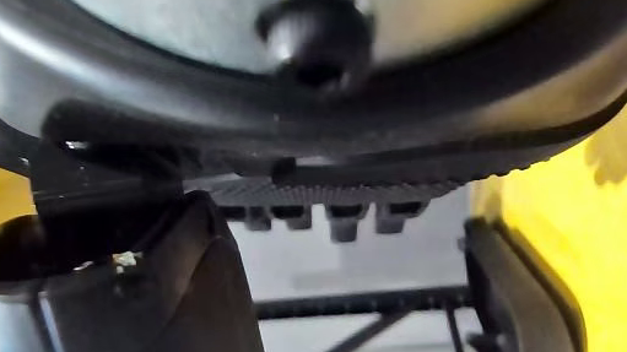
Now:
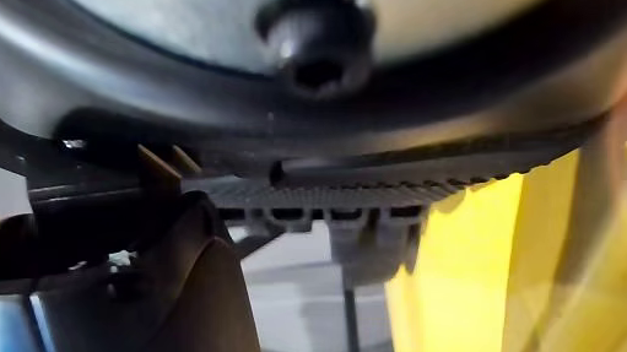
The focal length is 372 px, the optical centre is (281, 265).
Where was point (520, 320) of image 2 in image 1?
out of view
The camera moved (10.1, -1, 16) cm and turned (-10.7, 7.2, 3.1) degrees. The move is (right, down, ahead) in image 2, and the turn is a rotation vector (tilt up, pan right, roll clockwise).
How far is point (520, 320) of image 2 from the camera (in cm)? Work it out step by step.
Match in image 1: out of view, so can't triangulate
Depth ≈ 9.8 cm
